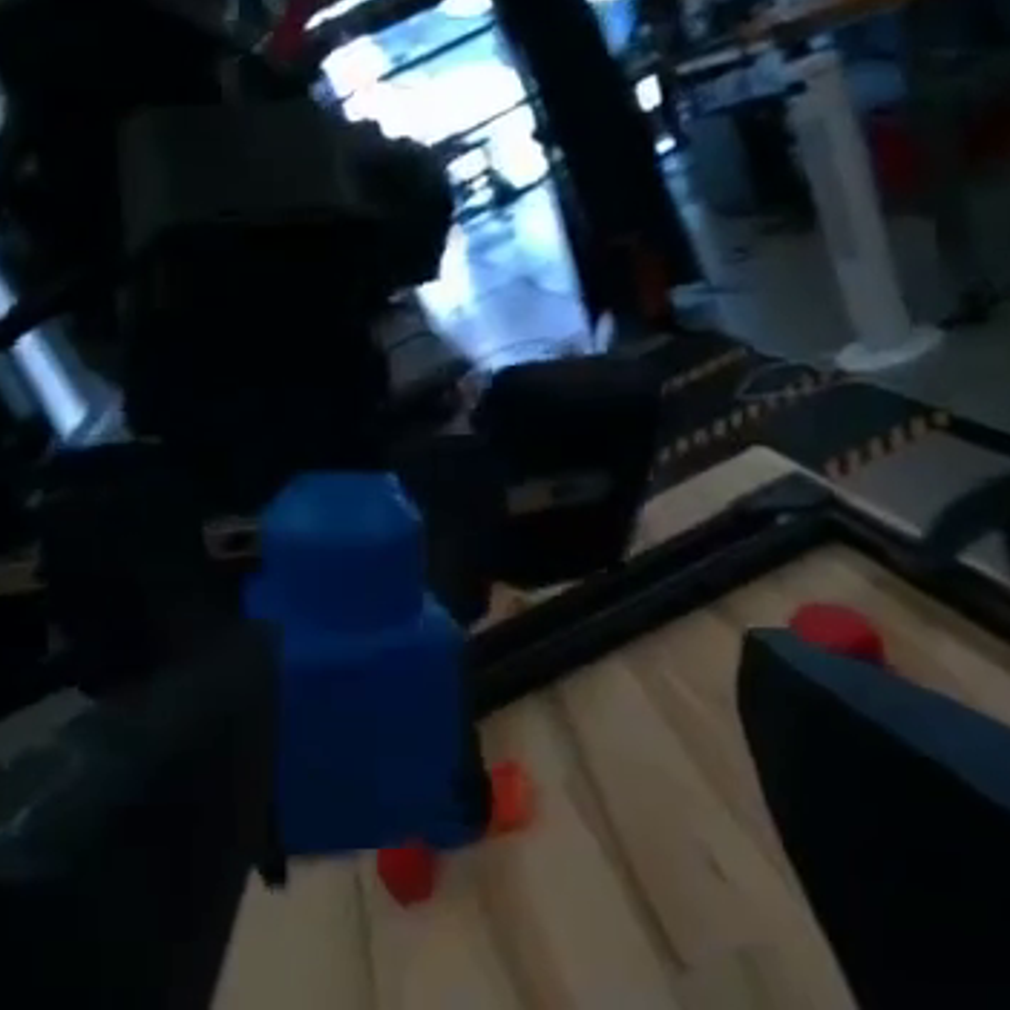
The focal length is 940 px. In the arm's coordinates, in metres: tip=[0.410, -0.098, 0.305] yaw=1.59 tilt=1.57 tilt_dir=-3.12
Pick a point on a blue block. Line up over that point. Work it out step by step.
Blue block: pixel (346, 680)
Going straight down, the gripper lands: below the image
Offset right in the image ≈ -0.029 m
Offset up in the image ≈ 0.027 m
Image right, in the arm's axes = (cos(yaw), sin(yaw)) = (cos(1.59), sin(1.59)) = (-0.019, 1.000)
Image up, in the arm's axes = (-sin(yaw), cos(yaw)) = (-1.000, -0.019)
Move = offset right × image right + offset up × image up = -0.029 × (-0.019, 1.000) + 0.027 × (-1.000, -0.019) = (-0.026, -0.030) m
Target = tip + move = (0.410, -0.098) + (-0.026, -0.030) = (0.384, -0.128) m
Distance to move = √((-0.026)² + (-0.030)²) = 0.040 m
Lined up before the move (within 0.02 m)? 0.040 ≥ 0.02, so no
